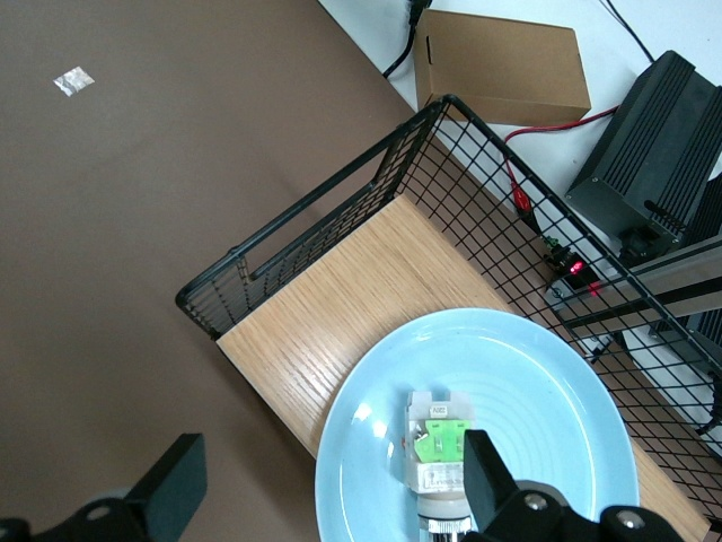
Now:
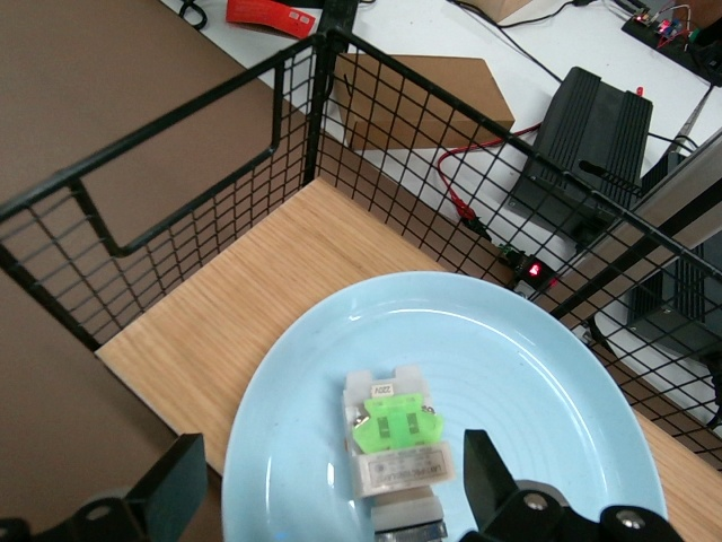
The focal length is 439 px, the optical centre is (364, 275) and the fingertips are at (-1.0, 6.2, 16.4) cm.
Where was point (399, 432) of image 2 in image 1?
[449, 450]
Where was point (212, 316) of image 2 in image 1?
[306, 321]
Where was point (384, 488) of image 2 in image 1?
[432, 490]
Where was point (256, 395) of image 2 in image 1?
[342, 399]
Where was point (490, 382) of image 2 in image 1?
[520, 404]
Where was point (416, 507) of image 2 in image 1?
[454, 506]
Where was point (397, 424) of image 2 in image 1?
[448, 442]
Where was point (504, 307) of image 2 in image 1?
[546, 346]
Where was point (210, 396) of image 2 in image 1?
[302, 389]
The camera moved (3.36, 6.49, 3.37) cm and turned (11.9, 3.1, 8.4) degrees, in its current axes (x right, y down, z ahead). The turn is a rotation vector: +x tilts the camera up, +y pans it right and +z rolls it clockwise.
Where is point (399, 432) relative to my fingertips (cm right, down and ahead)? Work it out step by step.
In image 1: (449, 450)
Lens distortion: small
Without the rotation = (449, 450) rotated by (-11.9, -3.1, -8.4) degrees = (467, 549)
Shift in y = 549 − 432 = 117 px
Pixels from centre = 549 − 275 = 274 px
Depth = (focal length × move down − pixels from centre × move ahead) ÷ shift = (439 × 6.49 − 274 × 3.37) ÷ 117 = (2849.11 − 923.38) ÷ 117 = 1925.73 ÷ 117 = 16.5 cm
Right of the camera = (x − centre x) × depth ÷ focal length = (399 − 364) × 16.5 ÷ 439 = 1.3 cm
Down from the camera = (y − centre y) × depth ÷ focal length = (432 − 275) × 16.5 ÷ 439 = 5.9 cm
Offset = (right, down, depth) − fingertips = (1.3, 5.9, 16.5) − (-1.0, 6.2, 16.4) = (2.3, -0.3, 0.1) cm
Between the fingers? maybe
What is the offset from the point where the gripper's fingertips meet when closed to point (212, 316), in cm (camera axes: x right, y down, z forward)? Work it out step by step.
In image 1: (306, 321)
Lens distortion: small
Without the rotation = (306, 321) rotated by (-11.9, -3.1, -8.4) degrees = (293, 428)
Shift in y = 428 − 316 = 112 px
Pixels from centre = 428 − 275 = 153 px
Depth = (focal length × move down − pixels from centre × move ahead) ÷ shift = (439 × 6.49 − 153 × 3.37) ÷ 112 = (2849.11 − 515.61) ÷ 112 = 2333.5 ÷ 112 = 20.8 cm
Right of the camera = (x − centre x) × depth ÷ focal length = (212 − 364) × 20.8 ÷ 439 = -7.2 cm
Down from the camera = (y − centre y) × depth ÷ focal length = (316 − 275) × 20.8 ÷ 439 = 1.9 cm
Offset = (right, down, depth) − fingertips = (-7.2, 1.9, 20.8) − (-1.0, 6.2, 16.4) = (-6.2, -4.3, 4.4) cm
Between the fingers? no
